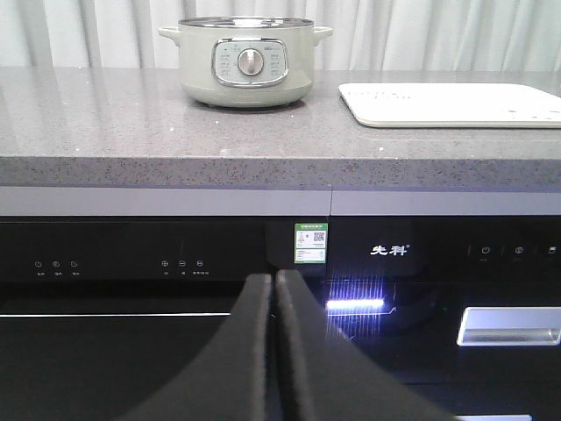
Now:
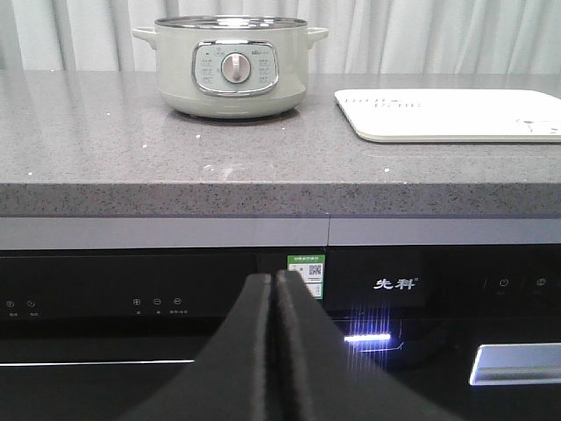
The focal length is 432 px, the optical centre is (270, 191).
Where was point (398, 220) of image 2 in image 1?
[391, 192]
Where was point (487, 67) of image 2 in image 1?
[483, 64]
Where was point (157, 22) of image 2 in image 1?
[180, 22]
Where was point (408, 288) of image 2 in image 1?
[400, 254]
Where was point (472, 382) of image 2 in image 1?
[459, 343]
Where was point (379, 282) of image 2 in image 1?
[375, 249]
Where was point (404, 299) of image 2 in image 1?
[397, 266]
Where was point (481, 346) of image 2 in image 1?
[467, 309]
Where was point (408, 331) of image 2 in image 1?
[401, 295]
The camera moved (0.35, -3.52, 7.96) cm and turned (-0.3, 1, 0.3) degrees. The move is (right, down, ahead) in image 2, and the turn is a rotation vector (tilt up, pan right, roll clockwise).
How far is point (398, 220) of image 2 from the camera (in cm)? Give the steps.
Match in image 1: (391, 192)
Lens distortion: small
With the camera's turn undone = (391, 192) rotated by (0.3, -1, -0.3) degrees = (383, 189)
Shift in y = 189 − 220 = -31 px
Pixels from centre = 189 − 191 = -2 px
Depth = (focal length × move down − pixels from centre × move ahead) ÷ shift = (432 × (-3.52) − (-2) × 7.96) ÷ (-31) = (-1520.64 − (-15.92)) ÷ (-31) = -1504.72 ÷ (-31) = 48.5 cm
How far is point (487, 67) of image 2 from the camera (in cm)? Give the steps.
Match in image 1: (483, 64)
Lens distortion: small
With the camera's turn undone = (483, 64) rotated by (0.3, -1, -0.3) degrees = (473, 62)
Shift in x = 473 − 487 = -14 px
Pixels from centre = 473 − 270 = 203 px
Depth = (focal length × move right − pixels from centre × move ahead) ÷ shift = (432 × 0.35 − 203 × 7.96) ÷ (-14) = (151.2 − 1615.88) ÷ (-14) = -1464.68 ÷ (-14) = 104.6 cm
